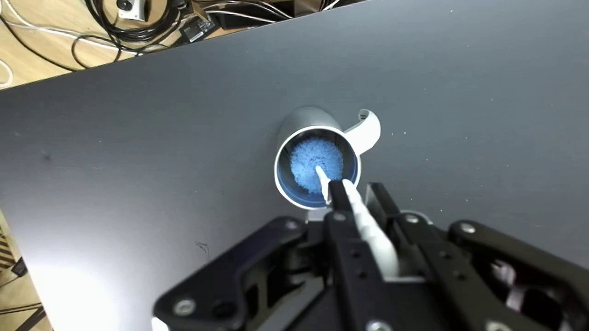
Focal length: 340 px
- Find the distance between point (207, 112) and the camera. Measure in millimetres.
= 546
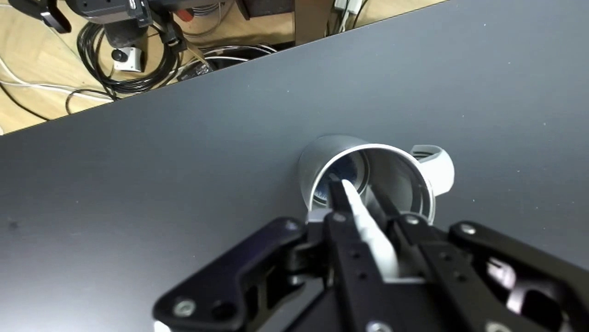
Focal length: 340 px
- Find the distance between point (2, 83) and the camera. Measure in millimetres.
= 1211
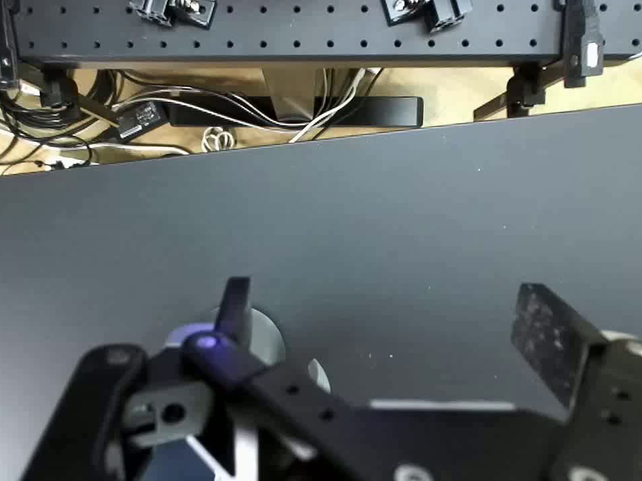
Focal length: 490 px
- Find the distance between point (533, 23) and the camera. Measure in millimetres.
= 449
